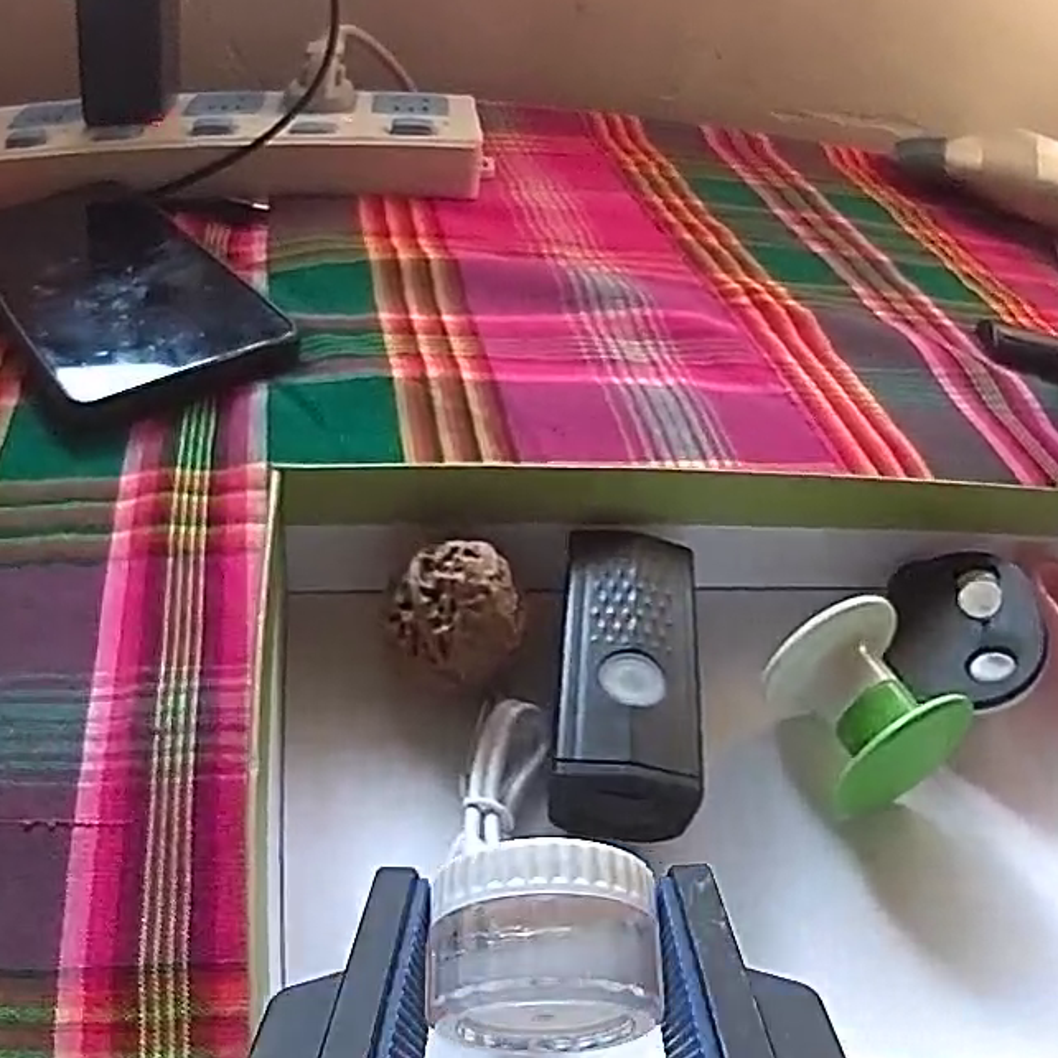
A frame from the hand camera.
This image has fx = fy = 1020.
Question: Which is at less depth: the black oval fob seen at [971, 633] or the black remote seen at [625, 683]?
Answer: the black remote

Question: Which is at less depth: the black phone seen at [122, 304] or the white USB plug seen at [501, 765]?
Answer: the white USB plug

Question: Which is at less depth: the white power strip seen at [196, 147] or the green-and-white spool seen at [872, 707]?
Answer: the green-and-white spool

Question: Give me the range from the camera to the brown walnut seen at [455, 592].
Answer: roughly 19 centimetres

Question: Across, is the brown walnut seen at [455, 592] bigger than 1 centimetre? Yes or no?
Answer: yes

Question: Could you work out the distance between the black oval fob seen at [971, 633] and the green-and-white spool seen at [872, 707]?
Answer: roughly 5 centimetres

